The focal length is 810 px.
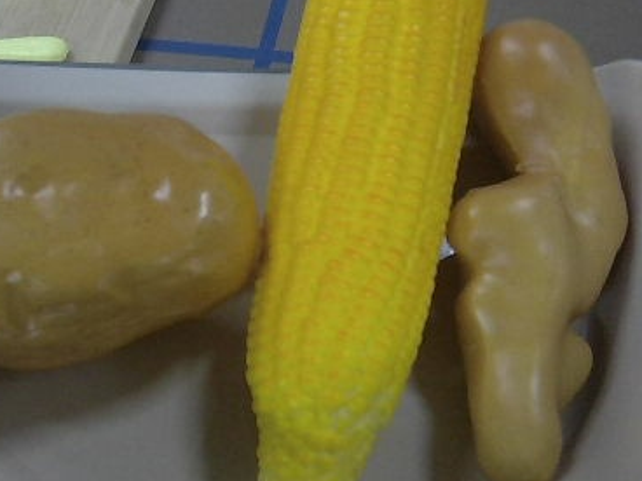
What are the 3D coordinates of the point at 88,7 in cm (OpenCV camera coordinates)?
(-15.1, -15.1, 52.0)

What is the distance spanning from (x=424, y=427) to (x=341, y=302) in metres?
0.048

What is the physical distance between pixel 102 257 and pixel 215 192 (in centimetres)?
3.1

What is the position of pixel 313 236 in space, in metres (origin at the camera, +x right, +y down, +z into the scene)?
(-0.002, -0.001, 0.200)

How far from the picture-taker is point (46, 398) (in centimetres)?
20.6

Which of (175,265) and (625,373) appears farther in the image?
(625,373)

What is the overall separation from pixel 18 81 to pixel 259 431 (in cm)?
12.8

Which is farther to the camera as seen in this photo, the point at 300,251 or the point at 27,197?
the point at 300,251

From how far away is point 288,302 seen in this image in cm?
19.4

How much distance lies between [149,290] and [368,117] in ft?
0.236

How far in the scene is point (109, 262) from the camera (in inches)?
7.14

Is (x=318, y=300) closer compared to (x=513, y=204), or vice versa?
(x=318, y=300)

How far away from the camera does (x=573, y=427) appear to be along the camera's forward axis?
219mm

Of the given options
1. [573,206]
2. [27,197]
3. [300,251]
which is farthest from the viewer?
[573,206]

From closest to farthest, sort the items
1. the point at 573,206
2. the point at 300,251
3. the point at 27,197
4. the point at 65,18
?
1. the point at 27,197
2. the point at 300,251
3. the point at 573,206
4. the point at 65,18

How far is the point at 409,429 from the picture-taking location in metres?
0.216

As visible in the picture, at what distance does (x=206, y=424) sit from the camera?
0.210 meters

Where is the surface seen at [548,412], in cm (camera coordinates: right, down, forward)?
(5.4, 4.1, 19.9)

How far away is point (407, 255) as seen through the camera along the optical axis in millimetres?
200

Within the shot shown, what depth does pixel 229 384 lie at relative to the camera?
215 millimetres

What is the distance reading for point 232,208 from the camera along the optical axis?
7.66 inches

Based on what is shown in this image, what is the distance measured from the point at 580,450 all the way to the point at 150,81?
15.8 cm

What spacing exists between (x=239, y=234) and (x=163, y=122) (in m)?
0.035
